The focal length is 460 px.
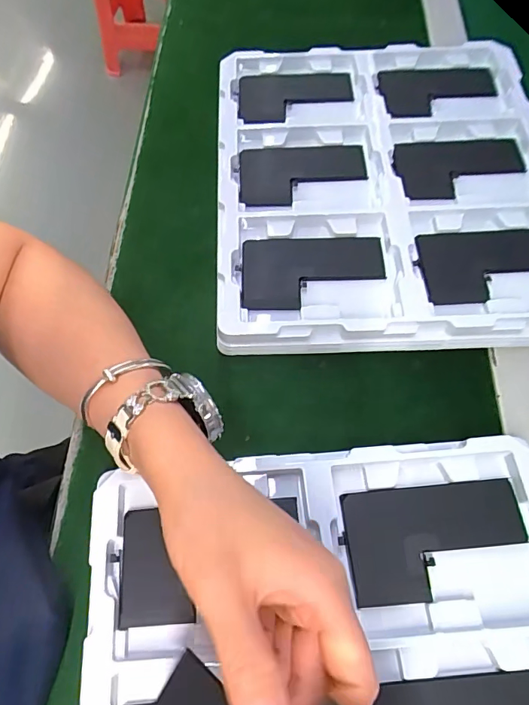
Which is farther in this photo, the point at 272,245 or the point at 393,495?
the point at 272,245

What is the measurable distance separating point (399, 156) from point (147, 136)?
0.815 ft

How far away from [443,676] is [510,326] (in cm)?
22.1

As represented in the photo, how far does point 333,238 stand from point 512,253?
13.3 centimetres

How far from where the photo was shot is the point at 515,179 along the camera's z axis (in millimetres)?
389

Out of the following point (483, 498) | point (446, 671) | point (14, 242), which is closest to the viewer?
point (446, 671)

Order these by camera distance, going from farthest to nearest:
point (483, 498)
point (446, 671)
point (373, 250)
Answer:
point (373, 250) > point (483, 498) > point (446, 671)

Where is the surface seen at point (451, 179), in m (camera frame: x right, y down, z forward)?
(0.154, -0.142, 0.390)

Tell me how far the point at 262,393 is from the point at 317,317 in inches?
2.64

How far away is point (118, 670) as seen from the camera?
23.8 centimetres

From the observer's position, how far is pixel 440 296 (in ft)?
1.10

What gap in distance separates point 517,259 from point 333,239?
13.6 centimetres

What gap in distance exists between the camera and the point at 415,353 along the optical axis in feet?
1.13

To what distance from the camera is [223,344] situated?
0.33m

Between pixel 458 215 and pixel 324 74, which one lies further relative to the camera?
pixel 324 74

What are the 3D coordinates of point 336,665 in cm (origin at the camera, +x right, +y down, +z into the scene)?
(2.9, 12.4, 17.7)

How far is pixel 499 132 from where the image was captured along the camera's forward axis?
418 mm

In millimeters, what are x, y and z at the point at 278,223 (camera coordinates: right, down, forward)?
(11, -101, 367)

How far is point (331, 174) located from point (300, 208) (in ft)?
0.17

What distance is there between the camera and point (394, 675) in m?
0.24

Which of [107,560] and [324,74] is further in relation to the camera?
[324,74]

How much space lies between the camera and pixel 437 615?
0.25m

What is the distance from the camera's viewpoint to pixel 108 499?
0.906 feet
